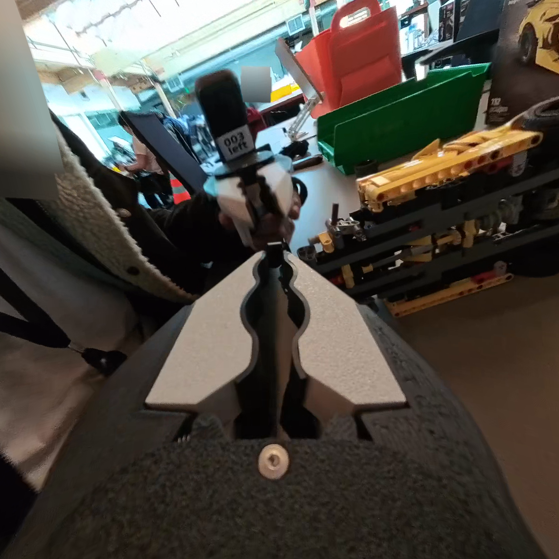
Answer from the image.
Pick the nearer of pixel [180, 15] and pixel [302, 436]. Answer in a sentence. In this photo, of pixel [180, 15] and pixel [302, 436], the one closer to the camera is pixel [302, 436].
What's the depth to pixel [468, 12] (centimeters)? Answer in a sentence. As far as I can tell, pixel [468, 12] is 106.2 cm from the camera.
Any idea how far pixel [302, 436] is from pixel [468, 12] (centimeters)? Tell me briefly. distance from pixel [302, 436] to pixel [468, 12] is roughly 164.9 cm
